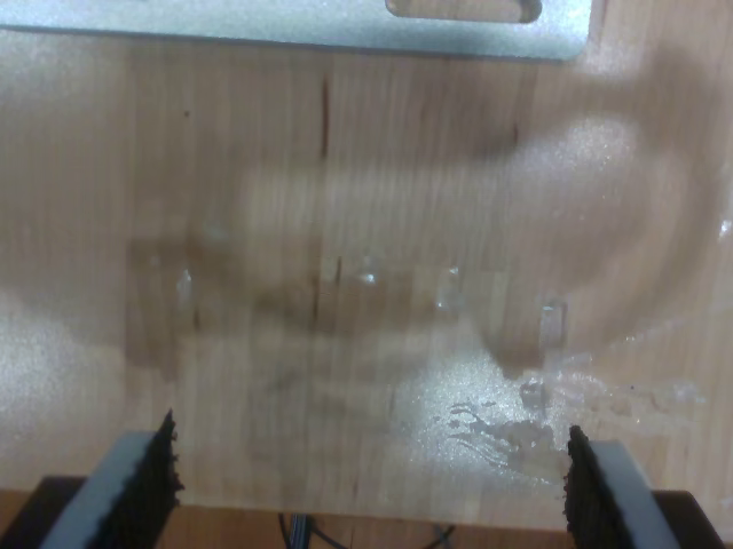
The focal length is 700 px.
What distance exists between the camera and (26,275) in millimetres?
163

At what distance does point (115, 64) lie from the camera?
15.1 cm

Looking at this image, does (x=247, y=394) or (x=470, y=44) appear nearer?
(x=470, y=44)

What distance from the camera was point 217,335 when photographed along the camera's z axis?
0.551 ft

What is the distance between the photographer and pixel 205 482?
0.581ft

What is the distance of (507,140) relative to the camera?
0.157m

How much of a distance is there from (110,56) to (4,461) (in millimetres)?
103

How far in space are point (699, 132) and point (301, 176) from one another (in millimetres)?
90

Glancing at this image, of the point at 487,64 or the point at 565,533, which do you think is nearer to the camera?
the point at 487,64

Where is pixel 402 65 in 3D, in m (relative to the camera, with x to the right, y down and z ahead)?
(0.006, -0.045, 0.153)

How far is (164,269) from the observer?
0.536ft

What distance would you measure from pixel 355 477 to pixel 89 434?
6.7 centimetres

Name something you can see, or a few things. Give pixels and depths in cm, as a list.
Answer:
- grey metal plate (288, 28): 14.6 cm

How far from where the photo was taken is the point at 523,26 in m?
0.146

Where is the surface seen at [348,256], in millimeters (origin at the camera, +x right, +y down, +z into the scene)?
(-6, -3, 164)

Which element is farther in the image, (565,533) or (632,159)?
(565,533)

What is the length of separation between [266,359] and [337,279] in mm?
27

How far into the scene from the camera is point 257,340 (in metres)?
0.168
